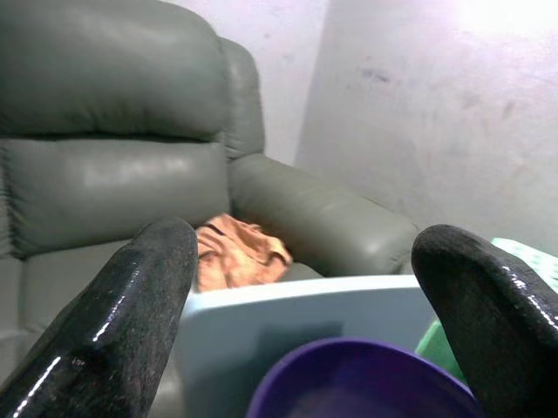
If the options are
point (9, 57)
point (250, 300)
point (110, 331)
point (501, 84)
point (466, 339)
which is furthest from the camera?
point (501, 84)

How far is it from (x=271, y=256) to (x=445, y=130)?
693mm

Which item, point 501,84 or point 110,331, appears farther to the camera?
point 501,84

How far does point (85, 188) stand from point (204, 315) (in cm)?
61.3

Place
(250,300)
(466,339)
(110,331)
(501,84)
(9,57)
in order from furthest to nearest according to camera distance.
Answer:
(501,84) → (9,57) → (250,300) → (466,339) → (110,331)

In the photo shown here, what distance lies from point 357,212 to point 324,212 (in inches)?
3.24

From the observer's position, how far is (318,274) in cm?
81.5

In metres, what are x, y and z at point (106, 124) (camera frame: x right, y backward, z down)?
(-0.436, -0.868, -0.209)

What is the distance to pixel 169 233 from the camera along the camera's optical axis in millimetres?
86

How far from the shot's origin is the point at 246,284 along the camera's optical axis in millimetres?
784

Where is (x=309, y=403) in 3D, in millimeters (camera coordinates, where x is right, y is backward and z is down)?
(32, -447, 246)

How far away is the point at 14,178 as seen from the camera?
80.6 centimetres

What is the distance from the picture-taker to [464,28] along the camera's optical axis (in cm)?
102.5

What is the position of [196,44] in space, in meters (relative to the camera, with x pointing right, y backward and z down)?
(-0.236, -0.956, -0.448)

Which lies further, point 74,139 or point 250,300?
point 74,139

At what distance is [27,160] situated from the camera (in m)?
0.814

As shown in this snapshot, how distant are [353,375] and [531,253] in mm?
585

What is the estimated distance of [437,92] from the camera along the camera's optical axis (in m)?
1.109

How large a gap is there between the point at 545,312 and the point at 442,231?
1.30 inches

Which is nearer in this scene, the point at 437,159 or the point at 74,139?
the point at 74,139

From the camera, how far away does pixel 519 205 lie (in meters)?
0.948

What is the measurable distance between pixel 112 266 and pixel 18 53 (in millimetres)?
982

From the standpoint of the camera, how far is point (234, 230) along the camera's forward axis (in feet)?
3.010
